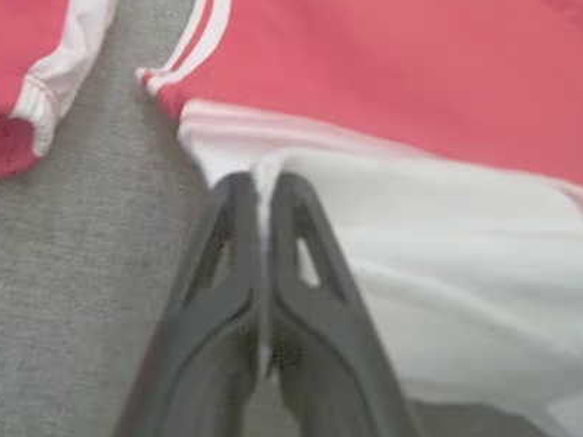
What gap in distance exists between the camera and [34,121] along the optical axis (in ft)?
0.633

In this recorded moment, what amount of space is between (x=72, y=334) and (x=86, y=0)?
0.108 m

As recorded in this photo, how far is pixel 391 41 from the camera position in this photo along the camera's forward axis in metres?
0.287

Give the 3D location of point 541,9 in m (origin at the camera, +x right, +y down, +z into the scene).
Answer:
(0.144, -0.120, 0.408)

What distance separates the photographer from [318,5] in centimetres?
28.8

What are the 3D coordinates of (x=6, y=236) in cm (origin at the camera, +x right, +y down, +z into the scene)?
(-8.1, 0.5, 20.4)

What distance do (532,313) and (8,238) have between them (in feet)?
0.456

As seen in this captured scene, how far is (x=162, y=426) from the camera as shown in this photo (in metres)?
0.069

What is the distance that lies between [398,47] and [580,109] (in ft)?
0.336

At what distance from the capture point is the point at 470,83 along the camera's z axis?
0.975 ft

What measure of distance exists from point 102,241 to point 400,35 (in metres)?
0.154

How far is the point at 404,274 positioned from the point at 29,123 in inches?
4.74

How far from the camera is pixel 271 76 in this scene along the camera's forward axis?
0.258 metres

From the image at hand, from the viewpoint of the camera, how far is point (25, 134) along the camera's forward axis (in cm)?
20.2

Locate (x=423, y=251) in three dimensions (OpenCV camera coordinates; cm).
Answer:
(2.5, 0.6, 14.3)

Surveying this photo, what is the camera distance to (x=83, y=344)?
0.200m

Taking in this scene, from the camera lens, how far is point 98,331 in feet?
0.669
